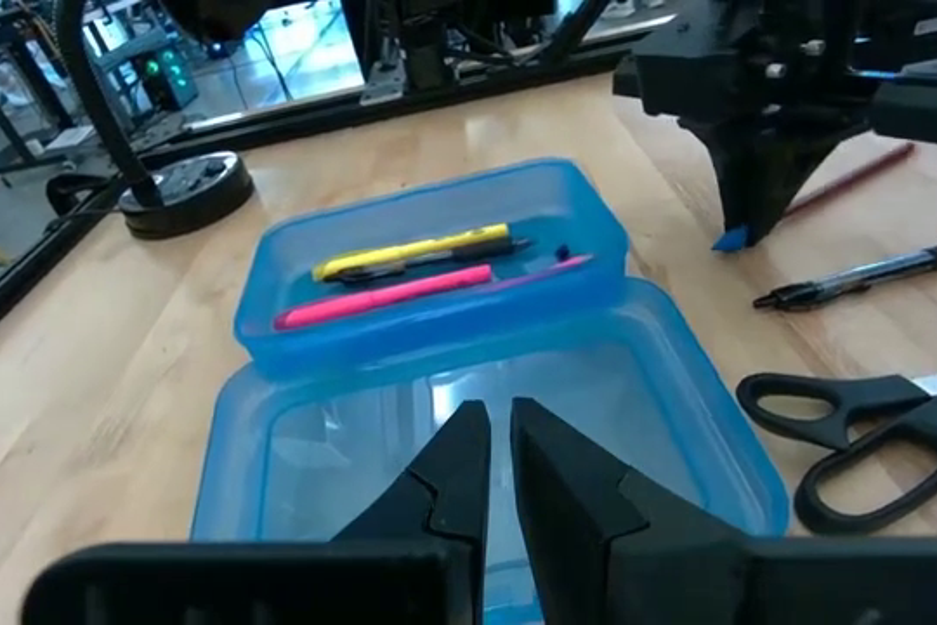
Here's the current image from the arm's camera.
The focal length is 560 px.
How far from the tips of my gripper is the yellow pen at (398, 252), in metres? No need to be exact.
Around 0.28 metres to the yellow pen at (398, 252).
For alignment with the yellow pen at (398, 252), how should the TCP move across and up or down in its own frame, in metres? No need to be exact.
Move 0.04 metres to the left and 0.03 metres down.
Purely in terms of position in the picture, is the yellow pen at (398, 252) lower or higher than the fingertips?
In the picture, the yellow pen at (398, 252) appears higher than the fingertips.
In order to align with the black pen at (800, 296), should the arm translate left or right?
right
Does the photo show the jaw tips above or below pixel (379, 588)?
In the photo, the jaw tips are above pixel (379, 588).
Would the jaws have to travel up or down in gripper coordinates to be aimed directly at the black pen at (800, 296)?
To aim directly at the black pen at (800, 296), the end effector must shift, in its own frame, down.
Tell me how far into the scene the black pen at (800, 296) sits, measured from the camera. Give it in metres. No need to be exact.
I'd estimate 0.28 metres.
